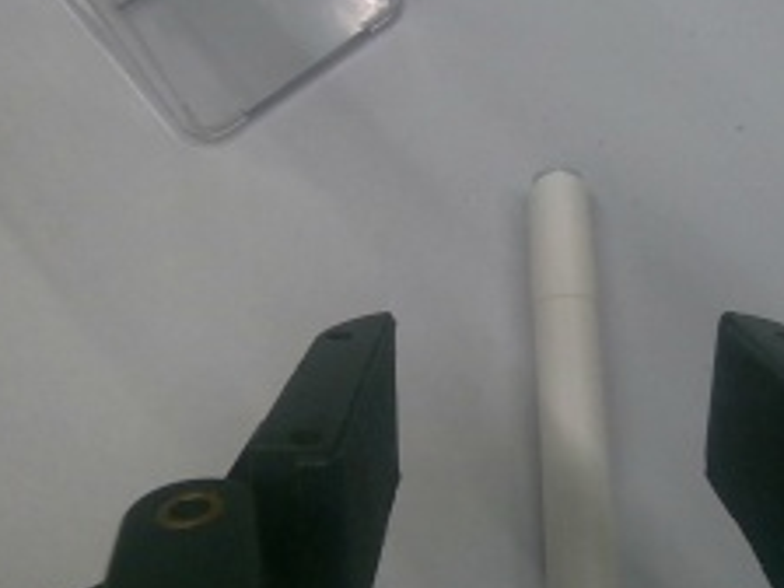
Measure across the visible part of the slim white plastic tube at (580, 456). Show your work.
Physical size ≈ 1.2 cm
Endpoints: (540, 459), (606, 455)
Apparent size = √((606 - 540)² + (459 - 455)²) = 66 px
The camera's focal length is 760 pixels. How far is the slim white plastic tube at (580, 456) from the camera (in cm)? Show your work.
Distance = focal length · physical size / apparent size = 760 · 1.2 / 66 = 13.8 cm
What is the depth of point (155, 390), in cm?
15.1
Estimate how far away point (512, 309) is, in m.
0.158
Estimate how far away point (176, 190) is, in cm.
16.3
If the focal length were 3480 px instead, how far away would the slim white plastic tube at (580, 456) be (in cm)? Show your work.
Distance = focal length · physical size / apparent size = 3480 · 1.2 / 66 = 63.3 cm
